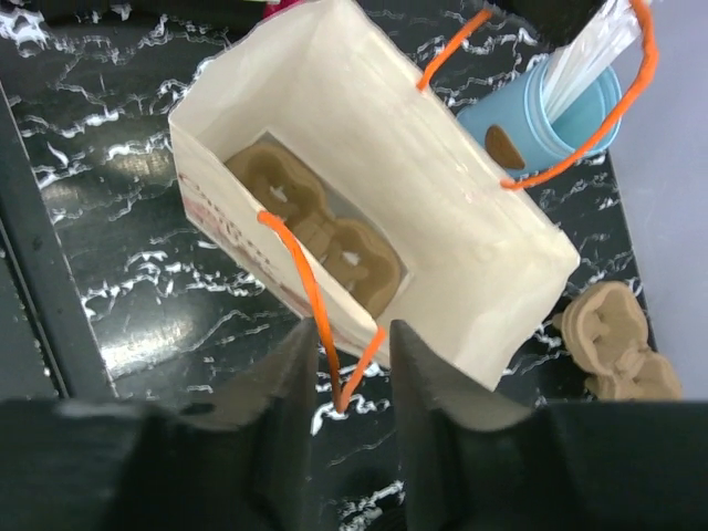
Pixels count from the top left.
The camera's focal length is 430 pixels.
Question: Determine whether the surface at x=587, y=232 is positioned farther from the camera than the surface at x=596, y=151. Yes or no?
Answer: Yes.

Question: Which is nearer to the camera, would you say: the surface at x=566, y=121 or the surface at x=540, y=233?
Answer: surface at x=540, y=233

Question: Find the distance between the surface at x=374, y=413 and the camera. I need it in millimeters. A rough figure will do. Digits only.
Answer: 503

Question: Which of the surface at x=128, y=350 and the surface at x=501, y=54 is at the greater distance from the camera?
Answer: surface at x=501, y=54

Question: Judging from the image, how far is the surface at x=596, y=151 from the surface at x=501, y=54? I need it in millimeters. A rough figure will do. Digits only.
Answer: 227

Question: How long would a straight line from the surface at x=587, y=232 to the surface at x=128, y=350 be? I need it in millimeters. A rough figure will do. Digits only.
Answer: 601

